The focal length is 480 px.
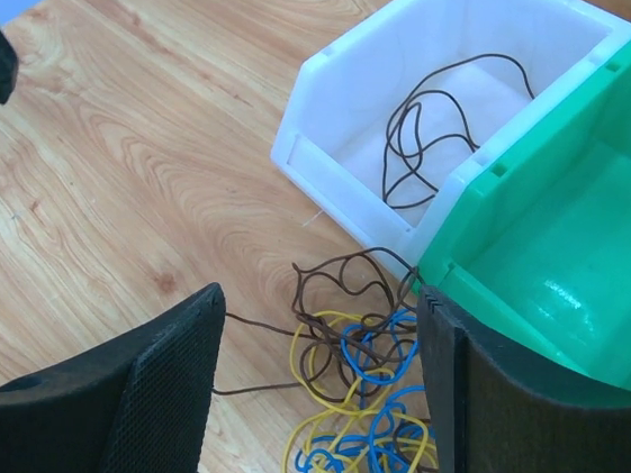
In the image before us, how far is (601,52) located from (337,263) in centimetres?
18.6

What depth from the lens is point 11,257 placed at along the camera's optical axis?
344 mm

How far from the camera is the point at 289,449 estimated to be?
0.835 feet

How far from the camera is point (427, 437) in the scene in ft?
0.786

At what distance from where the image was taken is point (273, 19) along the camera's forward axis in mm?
418

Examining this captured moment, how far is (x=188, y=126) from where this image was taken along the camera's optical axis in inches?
14.77

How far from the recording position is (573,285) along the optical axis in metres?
0.266

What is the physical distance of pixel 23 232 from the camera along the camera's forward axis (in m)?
0.353

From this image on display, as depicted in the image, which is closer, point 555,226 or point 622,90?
point 622,90

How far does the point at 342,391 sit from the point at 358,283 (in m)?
0.064

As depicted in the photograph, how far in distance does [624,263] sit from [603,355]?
5.8 cm

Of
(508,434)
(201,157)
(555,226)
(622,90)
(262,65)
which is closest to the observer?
(508,434)

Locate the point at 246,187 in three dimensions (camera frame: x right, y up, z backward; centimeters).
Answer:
(-4.7, 3.4, -33.9)

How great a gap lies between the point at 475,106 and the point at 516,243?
11.1 cm

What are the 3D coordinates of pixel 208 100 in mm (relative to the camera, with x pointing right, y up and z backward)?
(-84, 107, -385)

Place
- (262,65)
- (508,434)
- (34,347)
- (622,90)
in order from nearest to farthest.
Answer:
(508,434) < (622,90) < (34,347) < (262,65)

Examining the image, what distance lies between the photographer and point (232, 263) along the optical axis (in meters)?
0.313

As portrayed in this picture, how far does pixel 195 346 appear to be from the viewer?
0.393 ft

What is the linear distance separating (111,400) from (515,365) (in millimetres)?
67

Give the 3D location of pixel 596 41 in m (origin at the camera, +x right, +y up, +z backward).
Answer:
(0.158, 0.110, -0.261)

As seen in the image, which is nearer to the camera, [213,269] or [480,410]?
[480,410]

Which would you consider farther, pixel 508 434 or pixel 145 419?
pixel 145 419

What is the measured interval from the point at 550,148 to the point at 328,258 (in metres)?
0.141
